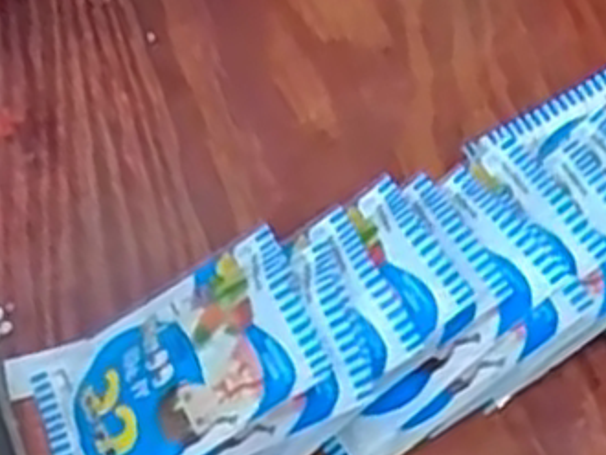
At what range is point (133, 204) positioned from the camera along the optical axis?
0.50m

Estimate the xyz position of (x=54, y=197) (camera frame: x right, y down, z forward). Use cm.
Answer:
(-10.1, -1.2, 50.8)

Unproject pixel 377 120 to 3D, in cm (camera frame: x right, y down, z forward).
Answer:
(3.2, -4.6, 52.8)

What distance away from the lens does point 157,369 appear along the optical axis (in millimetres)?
423

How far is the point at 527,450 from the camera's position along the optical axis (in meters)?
0.43

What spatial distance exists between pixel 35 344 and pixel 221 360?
87mm

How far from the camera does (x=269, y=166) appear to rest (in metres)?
0.52

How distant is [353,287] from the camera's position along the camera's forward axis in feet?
1.37

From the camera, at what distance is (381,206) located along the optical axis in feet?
1.44

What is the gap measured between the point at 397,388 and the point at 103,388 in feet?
0.34

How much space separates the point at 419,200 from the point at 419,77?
0.11m

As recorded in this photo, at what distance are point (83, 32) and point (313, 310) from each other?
0.21 m

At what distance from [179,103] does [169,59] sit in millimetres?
27

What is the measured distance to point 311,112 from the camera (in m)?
0.53

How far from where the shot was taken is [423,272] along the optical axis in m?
0.42

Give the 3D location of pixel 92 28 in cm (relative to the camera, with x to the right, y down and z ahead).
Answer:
(-9.4, -8.9, 56.2)

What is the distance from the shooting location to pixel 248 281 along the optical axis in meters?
0.42

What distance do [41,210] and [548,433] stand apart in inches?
8.66
